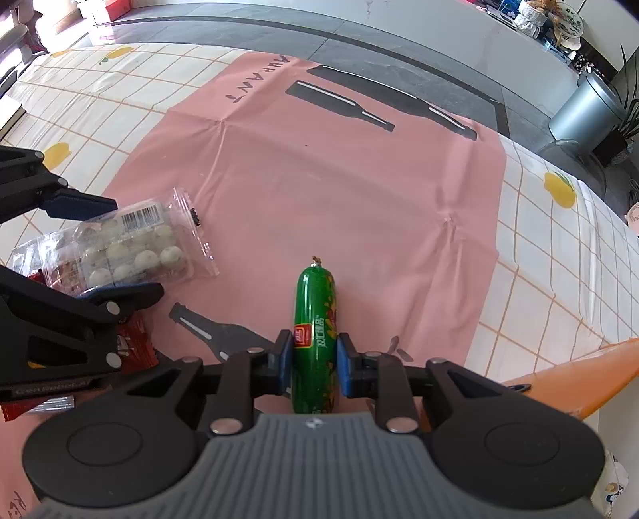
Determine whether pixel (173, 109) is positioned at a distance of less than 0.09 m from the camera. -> no
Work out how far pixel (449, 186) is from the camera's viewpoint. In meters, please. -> Roughly 0.213 m.
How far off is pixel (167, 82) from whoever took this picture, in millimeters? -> 229 mm from the camera.
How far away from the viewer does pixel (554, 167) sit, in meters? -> 0.263 m.
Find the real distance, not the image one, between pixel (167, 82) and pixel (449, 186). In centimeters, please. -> ~28.1 cm
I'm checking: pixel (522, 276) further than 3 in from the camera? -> yes
